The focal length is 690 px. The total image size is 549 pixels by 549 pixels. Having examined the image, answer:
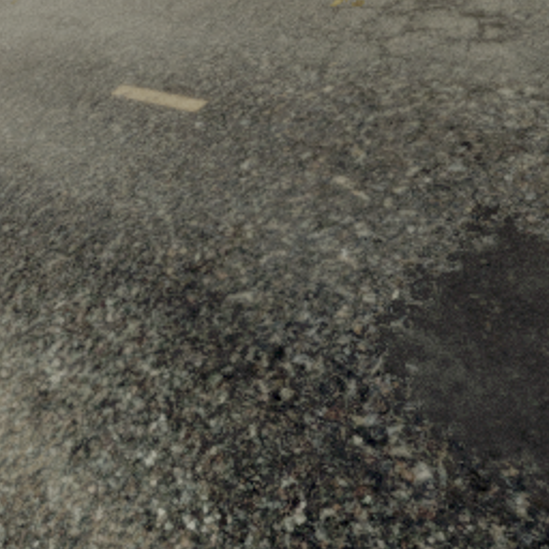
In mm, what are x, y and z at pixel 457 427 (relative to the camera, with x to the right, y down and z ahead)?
(797, 647, 3304)

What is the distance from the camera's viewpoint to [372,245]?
422 cm

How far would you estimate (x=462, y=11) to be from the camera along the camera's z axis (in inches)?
228

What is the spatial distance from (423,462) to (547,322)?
90 cm

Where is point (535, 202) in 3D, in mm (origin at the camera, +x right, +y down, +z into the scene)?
(1453, -432, 3999)

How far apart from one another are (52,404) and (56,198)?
2.29m

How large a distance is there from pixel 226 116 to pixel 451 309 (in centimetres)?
298

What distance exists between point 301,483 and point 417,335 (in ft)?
3.06

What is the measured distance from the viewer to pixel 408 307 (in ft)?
12.5

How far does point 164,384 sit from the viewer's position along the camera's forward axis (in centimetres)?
410

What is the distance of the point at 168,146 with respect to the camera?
5.90 m

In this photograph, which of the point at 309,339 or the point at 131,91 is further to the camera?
the point at 131,91

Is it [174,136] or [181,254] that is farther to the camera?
[174,136]

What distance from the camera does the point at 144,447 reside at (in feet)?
12.7

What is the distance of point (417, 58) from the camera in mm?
5480

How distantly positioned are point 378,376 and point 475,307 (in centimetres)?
61

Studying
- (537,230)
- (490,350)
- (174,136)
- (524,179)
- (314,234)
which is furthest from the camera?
(174,136)

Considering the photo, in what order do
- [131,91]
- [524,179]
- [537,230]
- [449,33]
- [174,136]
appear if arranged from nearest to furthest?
[537,230] → [524,179] → [449,33] → [174,136] → [131,91]

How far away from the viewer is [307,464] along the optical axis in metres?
3.46

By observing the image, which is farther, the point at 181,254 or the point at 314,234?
the point at 181,254

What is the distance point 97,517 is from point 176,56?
5046 millimetres

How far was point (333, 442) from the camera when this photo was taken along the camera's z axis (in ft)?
11.4

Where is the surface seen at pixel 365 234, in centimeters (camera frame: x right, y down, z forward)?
(55, -27, 430)
